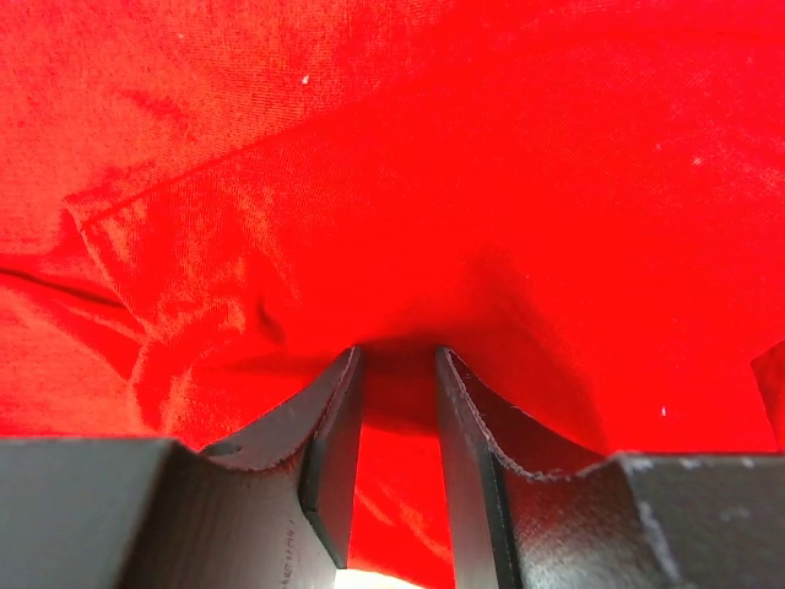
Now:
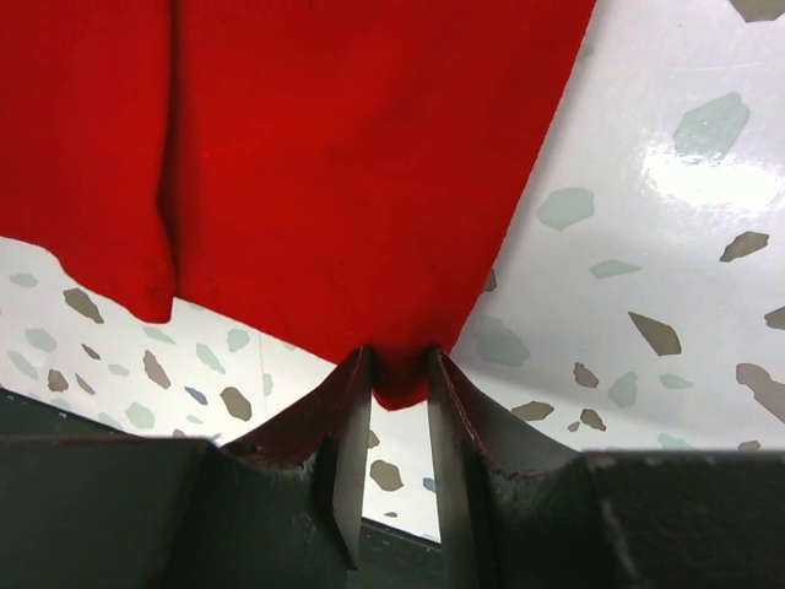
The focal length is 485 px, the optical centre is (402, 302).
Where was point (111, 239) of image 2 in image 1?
out of view
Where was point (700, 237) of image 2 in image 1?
out of view
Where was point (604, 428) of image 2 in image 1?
out of view
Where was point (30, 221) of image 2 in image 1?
out of view
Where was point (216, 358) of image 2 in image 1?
out of view
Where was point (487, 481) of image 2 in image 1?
on the gripper
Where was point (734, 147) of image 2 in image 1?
out of view
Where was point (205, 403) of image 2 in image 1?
out of view
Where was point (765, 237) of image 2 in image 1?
out of view
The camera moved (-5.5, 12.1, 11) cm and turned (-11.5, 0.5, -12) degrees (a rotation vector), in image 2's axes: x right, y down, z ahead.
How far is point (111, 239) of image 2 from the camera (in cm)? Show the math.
Match in image 1: out of view, so can't triangulate
Depth ≈ 16.5 cm
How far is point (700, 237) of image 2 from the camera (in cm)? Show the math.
Match in image 1: out of view, so can't triangulate
Depth ≈ 11.6 cm
